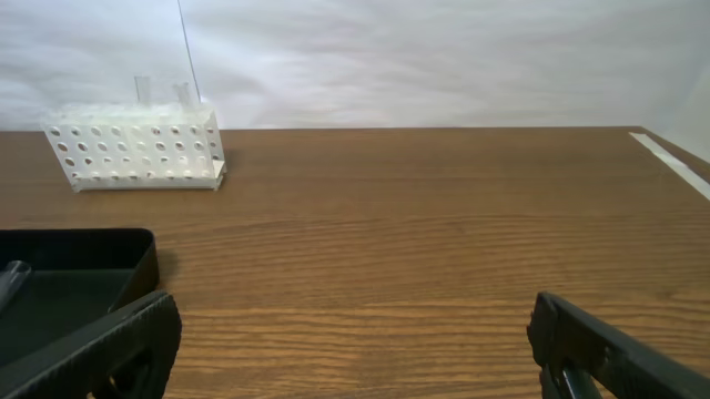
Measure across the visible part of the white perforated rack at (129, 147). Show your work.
Physical size ≈ 9.9 cm
Edges: (133, 105), (134, 188)
Size in pixels = sqrt((134 - 133)^2 + (188 - 105)^2) = 83 px
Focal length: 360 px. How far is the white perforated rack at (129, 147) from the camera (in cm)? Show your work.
Depth = focal length * physical size / size in pixels = 360 * 9.9 / 83 = 42.9 cm
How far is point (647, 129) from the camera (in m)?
0.671
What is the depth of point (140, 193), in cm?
44.6
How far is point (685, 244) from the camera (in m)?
0.390
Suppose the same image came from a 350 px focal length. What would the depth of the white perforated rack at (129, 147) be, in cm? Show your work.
Depth = focal length * physical size / size in pixels = 350 * 9.9 / 83 = 41.7 cm
